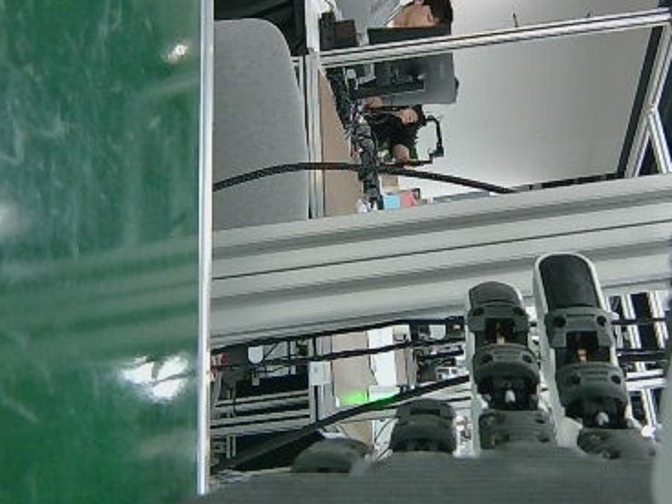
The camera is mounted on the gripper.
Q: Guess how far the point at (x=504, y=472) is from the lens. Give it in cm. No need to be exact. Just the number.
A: 9
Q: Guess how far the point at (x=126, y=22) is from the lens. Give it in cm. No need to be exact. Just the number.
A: 28
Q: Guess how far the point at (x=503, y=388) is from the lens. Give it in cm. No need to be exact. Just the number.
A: 22
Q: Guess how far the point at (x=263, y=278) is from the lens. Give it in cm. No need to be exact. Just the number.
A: 50
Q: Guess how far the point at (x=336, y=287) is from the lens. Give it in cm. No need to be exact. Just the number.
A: 49
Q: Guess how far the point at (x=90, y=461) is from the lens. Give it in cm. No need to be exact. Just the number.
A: 22
